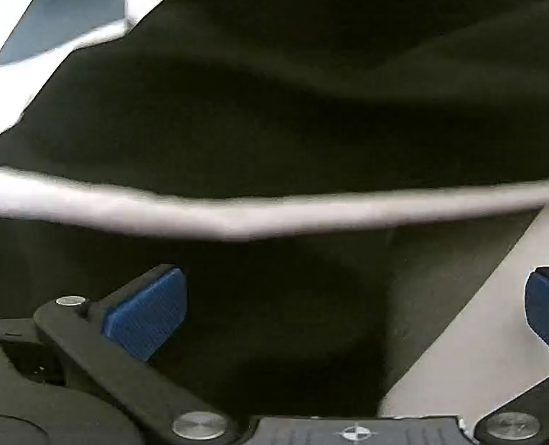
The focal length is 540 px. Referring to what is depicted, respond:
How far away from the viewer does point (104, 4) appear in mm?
308

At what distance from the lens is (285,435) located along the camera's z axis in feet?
0.21

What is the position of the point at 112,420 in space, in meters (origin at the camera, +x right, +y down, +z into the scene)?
(-0.022, 0.027, 0.066)

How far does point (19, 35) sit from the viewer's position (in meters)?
0.32

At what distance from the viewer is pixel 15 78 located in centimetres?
29.3

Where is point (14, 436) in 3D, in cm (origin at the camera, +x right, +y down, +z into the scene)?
(-3.5, 2.9, 6.1)

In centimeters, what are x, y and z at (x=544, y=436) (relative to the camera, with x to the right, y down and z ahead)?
(3.3, 2.9, 5.8)

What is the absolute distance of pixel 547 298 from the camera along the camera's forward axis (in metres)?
0.12

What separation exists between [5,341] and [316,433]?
61mm

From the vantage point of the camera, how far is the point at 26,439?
0.199 feet

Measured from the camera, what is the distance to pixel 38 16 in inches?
12.71

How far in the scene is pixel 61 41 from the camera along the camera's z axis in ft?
0.98

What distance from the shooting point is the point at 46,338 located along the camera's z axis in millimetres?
91
